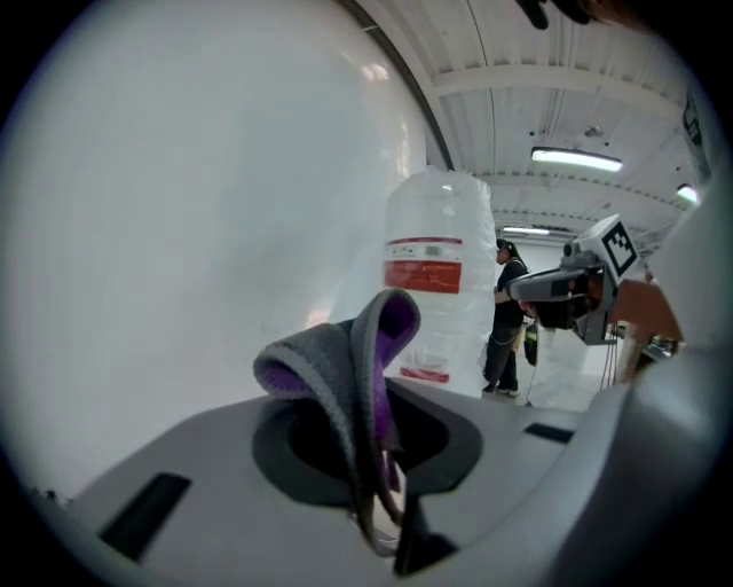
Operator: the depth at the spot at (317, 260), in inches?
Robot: The spot at (317, 260) has a depth from the camera of 19.3 in.
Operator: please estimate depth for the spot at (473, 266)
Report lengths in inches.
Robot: Measured from the camera, the spot at (473, 266) is 11.5 in away.
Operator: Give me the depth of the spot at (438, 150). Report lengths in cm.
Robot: From the lens, the spot at (438, 150) is about 169.6 cm away.
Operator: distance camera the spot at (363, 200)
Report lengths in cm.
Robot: Seen from the camera, the spot at (363, 200) lies at a depth of 63.2 cm.
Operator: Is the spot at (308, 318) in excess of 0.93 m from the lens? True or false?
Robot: False
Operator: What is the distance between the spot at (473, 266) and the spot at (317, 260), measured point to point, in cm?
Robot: The 3D distance between the spot at (473, 266) and the spot at (317, 260) comes to 39.7 cm.
